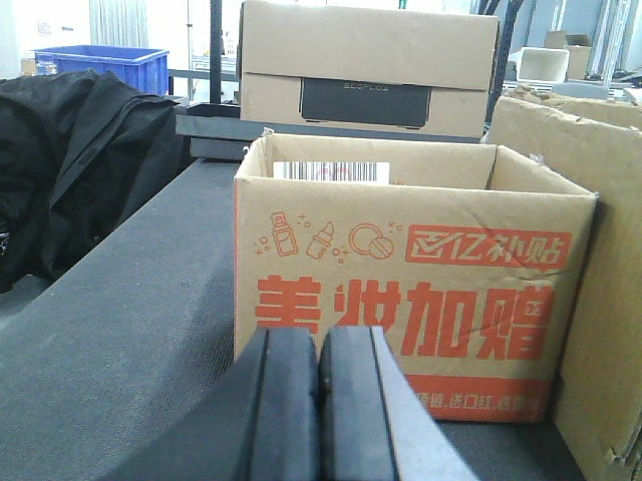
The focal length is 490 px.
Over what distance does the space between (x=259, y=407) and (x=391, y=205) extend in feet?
0.67

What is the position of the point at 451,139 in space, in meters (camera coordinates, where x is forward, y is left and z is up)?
(0.918, -0.262, 0.146)

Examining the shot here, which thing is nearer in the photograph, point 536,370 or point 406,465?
point 406,465

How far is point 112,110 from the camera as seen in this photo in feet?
3.63

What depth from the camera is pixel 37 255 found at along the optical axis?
115.0 cm

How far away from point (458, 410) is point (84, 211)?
988 millimetres

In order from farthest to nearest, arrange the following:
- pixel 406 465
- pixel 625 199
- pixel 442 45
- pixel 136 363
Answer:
pixel 442 45
pixel 136 363
pixel 625 199
pixel 406 465

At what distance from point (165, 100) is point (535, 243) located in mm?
991

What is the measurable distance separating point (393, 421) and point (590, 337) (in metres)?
0.25

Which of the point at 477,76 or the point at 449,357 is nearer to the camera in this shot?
the point at 449,357

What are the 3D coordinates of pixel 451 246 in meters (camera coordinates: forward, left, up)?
(0.277, -0.079, -0.015)

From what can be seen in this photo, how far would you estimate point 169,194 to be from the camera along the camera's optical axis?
0.76 meters

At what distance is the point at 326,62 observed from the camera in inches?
34.95

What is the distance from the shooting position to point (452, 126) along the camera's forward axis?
0.93 m

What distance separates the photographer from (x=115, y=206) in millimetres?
1117

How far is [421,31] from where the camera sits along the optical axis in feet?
2.87

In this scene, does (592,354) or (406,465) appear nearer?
(406,465)

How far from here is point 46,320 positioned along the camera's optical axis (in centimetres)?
41.5

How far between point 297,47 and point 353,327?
846mm

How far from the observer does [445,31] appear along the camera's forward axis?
87.8 centimetres

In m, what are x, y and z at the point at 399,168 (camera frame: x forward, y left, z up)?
(0.417, -0.076, 0.042)

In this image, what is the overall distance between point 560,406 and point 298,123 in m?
0.71

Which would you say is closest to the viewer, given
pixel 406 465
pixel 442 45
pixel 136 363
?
pixel 406 465
